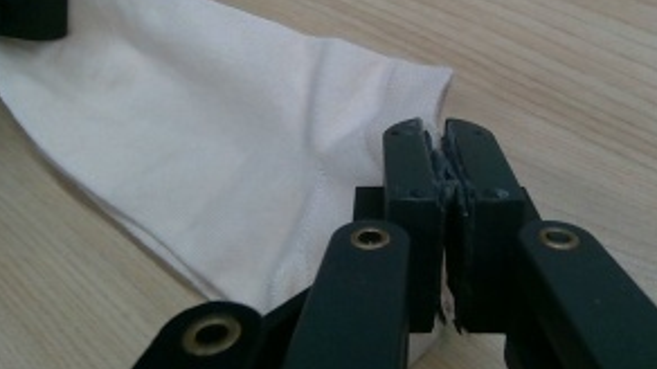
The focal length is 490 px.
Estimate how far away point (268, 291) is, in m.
0.127
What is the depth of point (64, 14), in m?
0.183
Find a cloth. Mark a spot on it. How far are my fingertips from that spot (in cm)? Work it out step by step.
Where the fingertips would meet: pixel (433, 163), depth ≈ 11.2 cm
Cloth: pixel (208, 115), depth ≈ 17.5 cm
Ahead = object depth − fingertip depth = 17.5 − 11.2 = 6.3 cm
Right of the fingertips ≈ -7.6 cm
Down from the fingertips ≈ -1.3 cm
Distance = √(ahead² + right² + down²) = √(6.3² + (-7.6)² + (-1.3)²) = 10.0 cm
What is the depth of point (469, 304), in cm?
7.9
